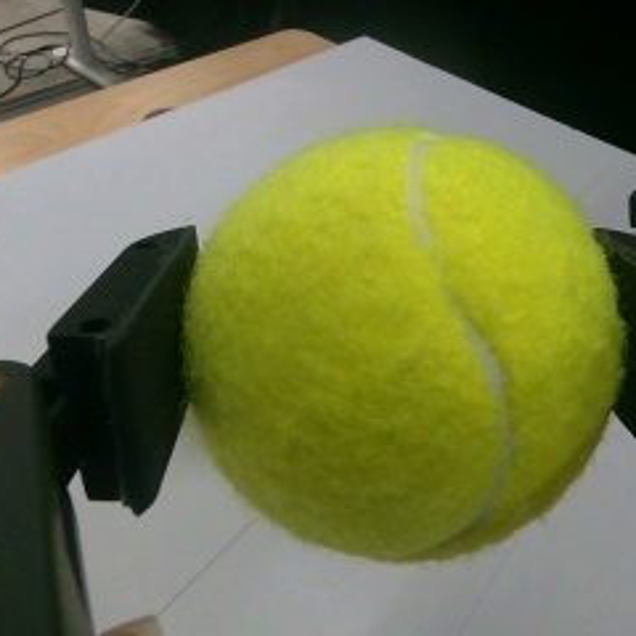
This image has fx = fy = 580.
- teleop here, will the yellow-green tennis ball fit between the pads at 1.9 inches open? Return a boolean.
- false
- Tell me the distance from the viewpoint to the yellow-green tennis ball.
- About 2.9 inches.
